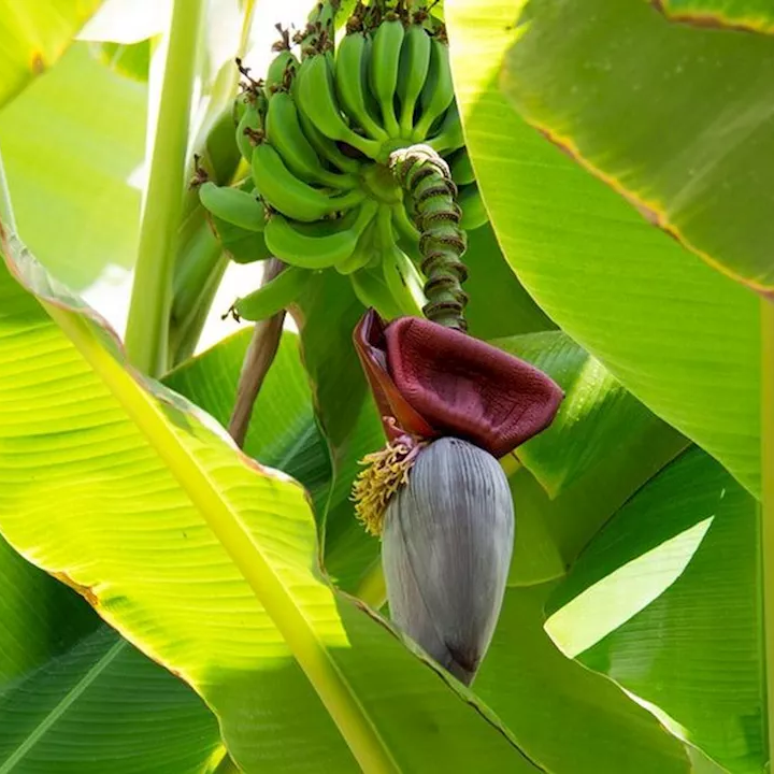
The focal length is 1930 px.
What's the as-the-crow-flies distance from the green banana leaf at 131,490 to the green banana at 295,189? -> Estimated: 0.31 metres.
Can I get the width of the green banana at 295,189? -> Just about 0.03 metres.
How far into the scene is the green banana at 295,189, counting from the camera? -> Depth: 1.60 metres.
